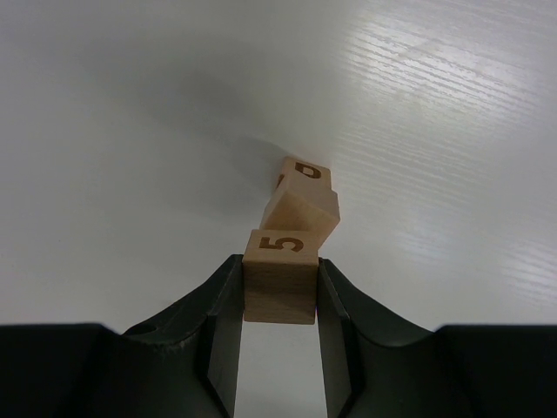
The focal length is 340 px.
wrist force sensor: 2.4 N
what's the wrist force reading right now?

2.4 N

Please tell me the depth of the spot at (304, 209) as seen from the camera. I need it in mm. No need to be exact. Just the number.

162

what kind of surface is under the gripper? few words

plain pale grey tabletop

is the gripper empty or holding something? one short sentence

The gripper is holding something between its fingers.

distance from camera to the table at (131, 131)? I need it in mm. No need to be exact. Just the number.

211

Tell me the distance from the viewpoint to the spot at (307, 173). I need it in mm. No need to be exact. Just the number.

198

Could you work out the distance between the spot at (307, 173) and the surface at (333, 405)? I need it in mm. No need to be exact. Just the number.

128

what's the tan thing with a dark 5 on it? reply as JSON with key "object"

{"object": "block"}

